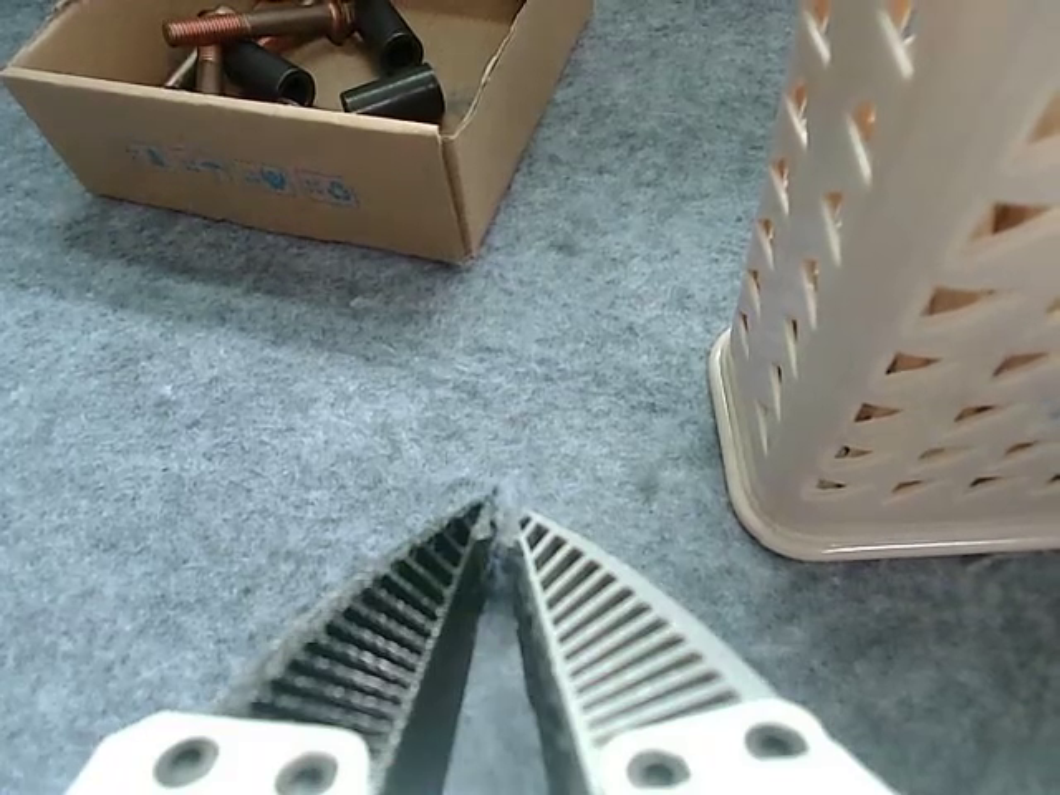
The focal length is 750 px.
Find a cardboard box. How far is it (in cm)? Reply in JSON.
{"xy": [300, 164], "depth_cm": 22.1}
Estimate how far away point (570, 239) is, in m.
0.244
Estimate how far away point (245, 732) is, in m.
0.075
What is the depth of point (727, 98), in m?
0.275
